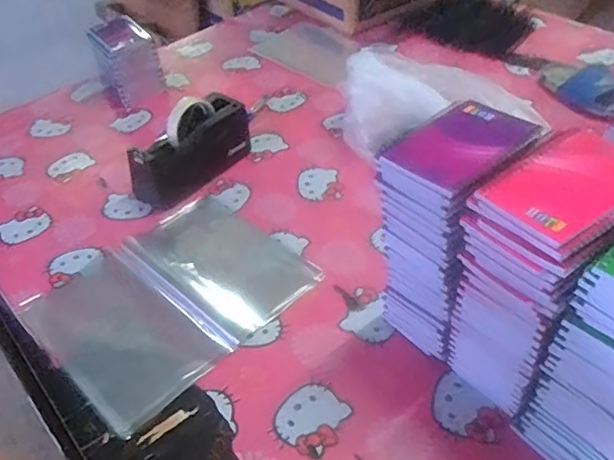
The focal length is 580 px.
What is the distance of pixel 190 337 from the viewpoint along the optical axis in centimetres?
70.6

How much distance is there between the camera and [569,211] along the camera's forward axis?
1.539 ft

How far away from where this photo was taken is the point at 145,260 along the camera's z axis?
0.82 metres

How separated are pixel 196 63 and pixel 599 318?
3.667 ft

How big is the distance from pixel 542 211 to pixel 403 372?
0.27m

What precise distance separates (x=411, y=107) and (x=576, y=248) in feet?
1.58

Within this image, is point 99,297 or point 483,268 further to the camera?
point 99,297

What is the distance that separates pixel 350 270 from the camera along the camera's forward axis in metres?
0.78

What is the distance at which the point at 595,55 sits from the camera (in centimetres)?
117.3

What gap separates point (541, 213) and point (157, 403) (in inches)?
17.58

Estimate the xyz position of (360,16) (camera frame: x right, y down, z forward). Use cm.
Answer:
(11.8, -47.8, 133.4)

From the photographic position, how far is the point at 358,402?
0.63m

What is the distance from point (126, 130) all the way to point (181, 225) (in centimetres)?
32.7

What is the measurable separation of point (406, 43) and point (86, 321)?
0.91 metres

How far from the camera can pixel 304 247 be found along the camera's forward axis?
2.711ft

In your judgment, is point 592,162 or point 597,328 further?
point 592,162

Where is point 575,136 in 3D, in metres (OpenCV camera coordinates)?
(0.240, -0.083, 0.535)

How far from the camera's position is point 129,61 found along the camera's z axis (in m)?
1.12

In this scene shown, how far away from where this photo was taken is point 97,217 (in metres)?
0.92

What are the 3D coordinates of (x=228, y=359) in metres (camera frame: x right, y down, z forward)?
(-0.095, 0.156, 0.682)

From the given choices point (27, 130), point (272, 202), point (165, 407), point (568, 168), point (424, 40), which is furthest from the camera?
point (424, 40)

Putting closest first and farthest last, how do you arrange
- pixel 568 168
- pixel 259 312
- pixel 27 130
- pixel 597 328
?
pixel 597 328
pixel 568 168
pixel 259 312
pixel 27 130

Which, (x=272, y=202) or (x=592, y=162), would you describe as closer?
(x=592, y=162)
